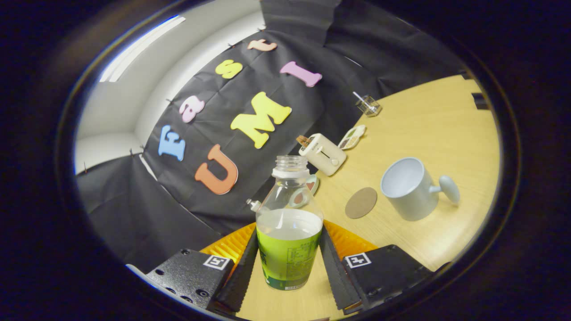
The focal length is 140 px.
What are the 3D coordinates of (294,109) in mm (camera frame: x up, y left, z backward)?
(389, -32, -834)

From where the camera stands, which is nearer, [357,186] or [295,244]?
[295,244]

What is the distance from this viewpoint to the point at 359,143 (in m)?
0.597

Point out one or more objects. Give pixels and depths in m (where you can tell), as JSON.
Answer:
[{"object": "cup", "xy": [408, 187]}, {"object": "coaster", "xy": [361, 202], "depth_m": 0.301}, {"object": "bench", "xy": [428, 115]}, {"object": "bottle", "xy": [289, 232], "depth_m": 0.097}]

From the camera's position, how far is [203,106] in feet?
2.843

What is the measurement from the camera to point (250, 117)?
0.865m

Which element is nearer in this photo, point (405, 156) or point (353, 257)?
point (353, 257)

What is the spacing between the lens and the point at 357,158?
503 mm

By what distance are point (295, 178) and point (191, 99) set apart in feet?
4.194

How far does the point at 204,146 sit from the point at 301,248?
1.027 metres

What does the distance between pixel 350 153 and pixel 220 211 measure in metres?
0.916

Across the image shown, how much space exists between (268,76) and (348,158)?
2.741 feet

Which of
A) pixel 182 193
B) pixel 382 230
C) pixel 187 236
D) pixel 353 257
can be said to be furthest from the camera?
pixel 182 193

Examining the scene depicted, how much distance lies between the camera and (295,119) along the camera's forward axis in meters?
0.840

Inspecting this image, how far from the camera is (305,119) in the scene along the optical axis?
830 mm

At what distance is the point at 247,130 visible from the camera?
870 mm

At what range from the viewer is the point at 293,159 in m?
0.115

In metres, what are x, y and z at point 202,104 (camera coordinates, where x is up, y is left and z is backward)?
(0.529, 0.675, -0.866)
